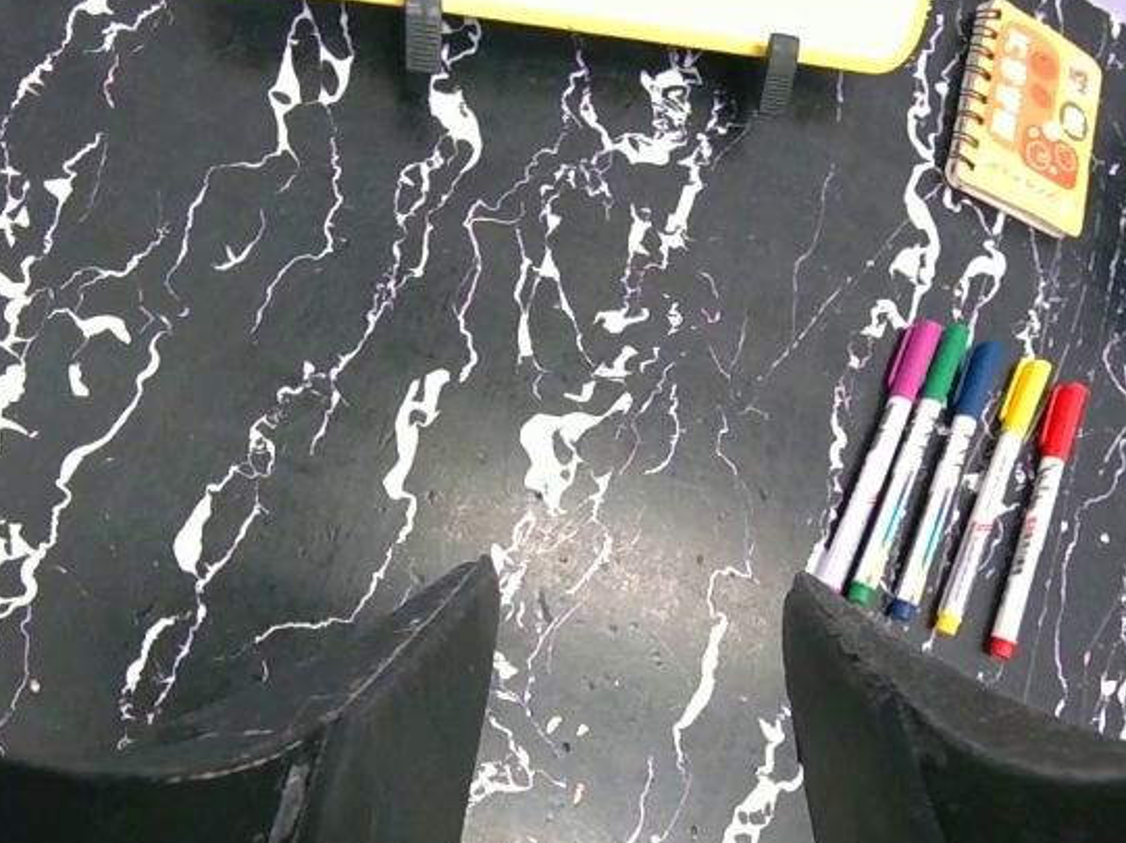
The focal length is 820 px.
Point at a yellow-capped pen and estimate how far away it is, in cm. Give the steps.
Location: (1031, 375)
Edges: (939, 632), (1036, 359)
Size in the image = sqrt((1036 - 939)^2 + (632 - 359)^2) = 290 px
Physical size: about 14.2 cm
Distance = focal length * physical size / size in the image = 820 * 14.2 / 290 = 40.2 cm
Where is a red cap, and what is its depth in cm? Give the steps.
Location: (1068, 396)
Edges: (1052, 455), (1072, 384)
Size in the image = sqrt((1072 - 1052)^2 + (455 - 384)^2) = 74 px
Physical size: about 3.7 cm
Distance = focal length * physical size / size in the image = 820 * 3.7 / 74 = 41.0 cm
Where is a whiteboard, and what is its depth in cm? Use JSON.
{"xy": [852, 21], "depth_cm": 34.8}
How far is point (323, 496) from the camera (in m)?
0.295
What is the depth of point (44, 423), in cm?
26.9
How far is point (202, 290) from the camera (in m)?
0.289
